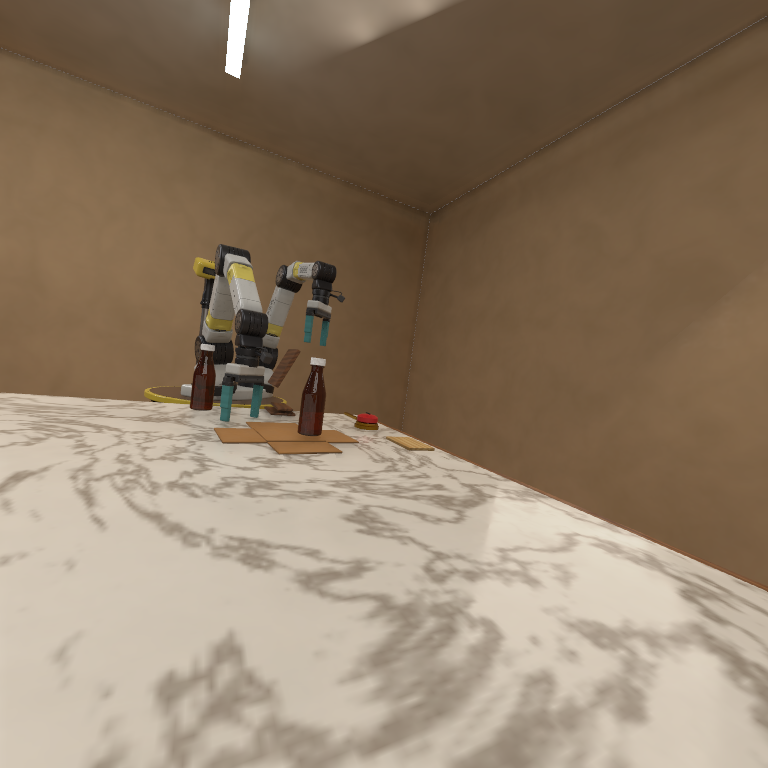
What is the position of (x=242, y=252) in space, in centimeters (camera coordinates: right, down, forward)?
(-47.4, -44.1, 118.6)

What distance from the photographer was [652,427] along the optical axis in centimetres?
218.2

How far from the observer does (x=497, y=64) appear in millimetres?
2390

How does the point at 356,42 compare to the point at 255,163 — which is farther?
the point at 255,163

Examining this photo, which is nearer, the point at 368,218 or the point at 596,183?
the point at 596,183

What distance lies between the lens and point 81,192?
3107 millimetres

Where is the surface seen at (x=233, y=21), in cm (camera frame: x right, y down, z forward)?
(-95.3, -229.5, 224.1)

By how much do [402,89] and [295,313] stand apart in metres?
2.277

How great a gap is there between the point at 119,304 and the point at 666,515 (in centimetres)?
455.8

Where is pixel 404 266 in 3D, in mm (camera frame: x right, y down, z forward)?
(267, -1530, 4608)

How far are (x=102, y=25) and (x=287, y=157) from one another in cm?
163.2

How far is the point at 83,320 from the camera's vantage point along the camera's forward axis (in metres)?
3.193

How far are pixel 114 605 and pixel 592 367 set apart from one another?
9.425 ft

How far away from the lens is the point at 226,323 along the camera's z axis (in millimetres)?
1331

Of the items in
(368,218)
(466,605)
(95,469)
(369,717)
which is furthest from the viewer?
(368,218)

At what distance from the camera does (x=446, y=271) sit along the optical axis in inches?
167.85

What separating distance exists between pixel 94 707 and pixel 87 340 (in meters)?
4.003

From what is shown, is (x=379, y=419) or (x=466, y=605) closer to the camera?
(x=466, y=605)

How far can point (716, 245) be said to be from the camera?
6.533 ft

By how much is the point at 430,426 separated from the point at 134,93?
4.287m

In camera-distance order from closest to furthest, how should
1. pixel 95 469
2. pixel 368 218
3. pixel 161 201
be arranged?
pixel 95 469 → pixel 161 201 → pixel 368 218

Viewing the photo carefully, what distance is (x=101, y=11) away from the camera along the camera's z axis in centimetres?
237.9

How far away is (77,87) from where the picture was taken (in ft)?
9.950
